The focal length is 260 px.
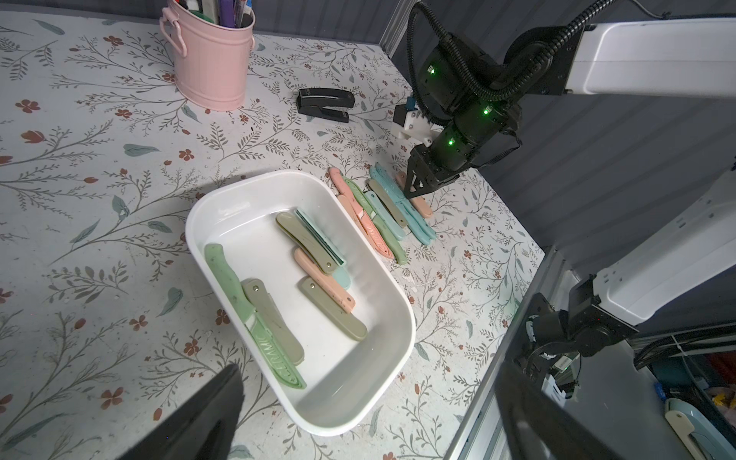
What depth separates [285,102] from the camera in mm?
464

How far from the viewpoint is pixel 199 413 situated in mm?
71

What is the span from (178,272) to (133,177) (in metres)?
0.12

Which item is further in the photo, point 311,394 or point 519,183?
point 519,183

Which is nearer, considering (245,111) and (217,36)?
(217,36)

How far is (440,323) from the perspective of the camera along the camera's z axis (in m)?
0.40

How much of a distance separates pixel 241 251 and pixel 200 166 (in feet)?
0.40

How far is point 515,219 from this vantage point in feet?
2.17

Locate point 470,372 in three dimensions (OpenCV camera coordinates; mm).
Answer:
(152, 198, 380)

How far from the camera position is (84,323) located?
0.22 meters

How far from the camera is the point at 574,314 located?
39.4 cm

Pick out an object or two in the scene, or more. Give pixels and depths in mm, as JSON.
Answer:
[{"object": "white storage box", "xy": [246, 222], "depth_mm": 327}, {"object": "pink folding fruit knife", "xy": [422, 207], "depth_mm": 491}]

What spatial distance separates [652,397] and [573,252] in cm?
32.5

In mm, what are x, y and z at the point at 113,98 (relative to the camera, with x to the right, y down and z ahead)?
(-316, -153, 320)

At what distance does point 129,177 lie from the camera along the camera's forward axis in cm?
28.8

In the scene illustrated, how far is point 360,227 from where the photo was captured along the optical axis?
404 mm

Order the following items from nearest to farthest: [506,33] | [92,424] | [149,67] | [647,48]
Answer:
[92,424] → [647,48] → [149,67] → [506,33]

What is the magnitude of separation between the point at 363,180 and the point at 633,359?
0.75 metres
